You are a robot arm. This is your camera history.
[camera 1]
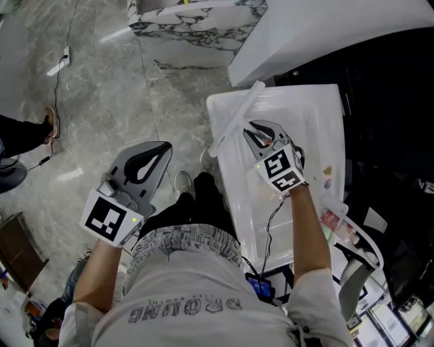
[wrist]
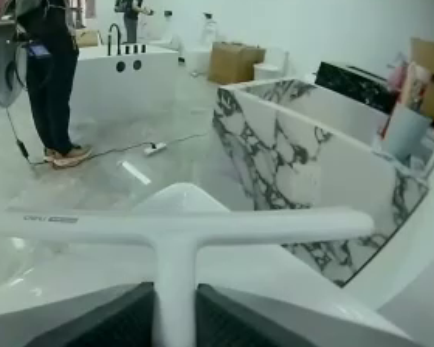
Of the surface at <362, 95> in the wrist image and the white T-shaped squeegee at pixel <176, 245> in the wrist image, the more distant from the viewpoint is the surface at <362, 95> in the wrist image.
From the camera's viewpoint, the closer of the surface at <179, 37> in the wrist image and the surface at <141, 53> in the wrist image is the surface at <141, 53> in the wrist image.
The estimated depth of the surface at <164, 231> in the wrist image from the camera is 11.5 cm.
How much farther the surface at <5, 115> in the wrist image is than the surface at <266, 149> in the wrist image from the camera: 129.8 cm.
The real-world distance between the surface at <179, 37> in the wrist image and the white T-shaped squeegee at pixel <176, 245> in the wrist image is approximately 503.4 cm.
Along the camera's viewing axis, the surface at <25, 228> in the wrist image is 9.8 cm out.
